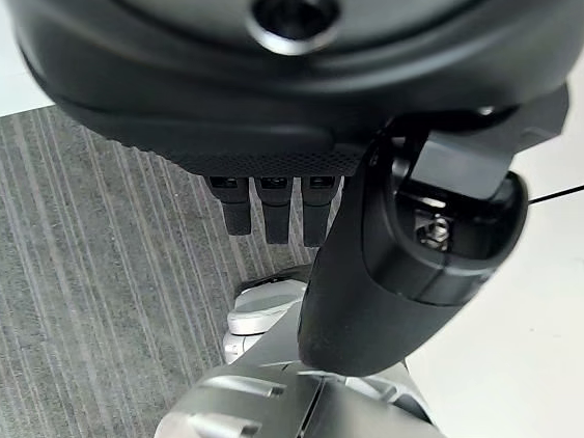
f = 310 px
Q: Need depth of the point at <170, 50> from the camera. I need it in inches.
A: 2.0 in
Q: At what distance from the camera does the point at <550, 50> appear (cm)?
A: 5.2 cm
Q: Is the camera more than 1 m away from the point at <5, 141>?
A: Nope
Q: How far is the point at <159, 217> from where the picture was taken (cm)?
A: 59.8 cm
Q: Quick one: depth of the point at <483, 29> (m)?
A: 0.047 m
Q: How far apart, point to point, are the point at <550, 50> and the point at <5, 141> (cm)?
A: 77.0 cm
